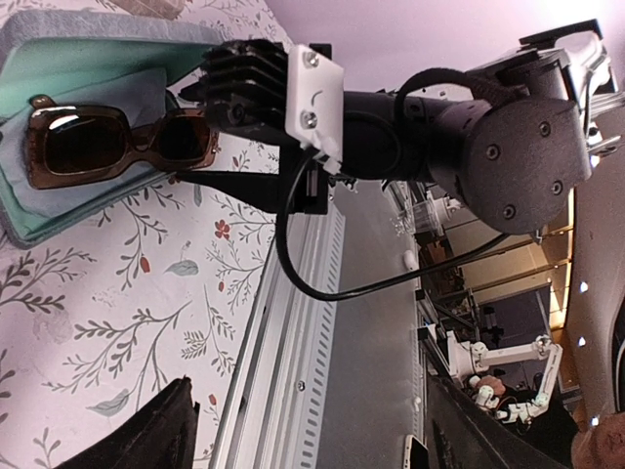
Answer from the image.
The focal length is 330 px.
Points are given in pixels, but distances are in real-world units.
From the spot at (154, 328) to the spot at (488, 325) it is one hundred forty-seven inches.
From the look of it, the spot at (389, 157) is seven inches from the camera.
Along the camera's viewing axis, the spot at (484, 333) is one hundred twenty-four inches out.
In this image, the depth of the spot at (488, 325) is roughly one hundred twenty-four inches.
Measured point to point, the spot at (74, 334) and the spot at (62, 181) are three inches apart.
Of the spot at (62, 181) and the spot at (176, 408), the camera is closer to the spot at (176, 408).
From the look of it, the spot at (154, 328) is seven inches from the camera.
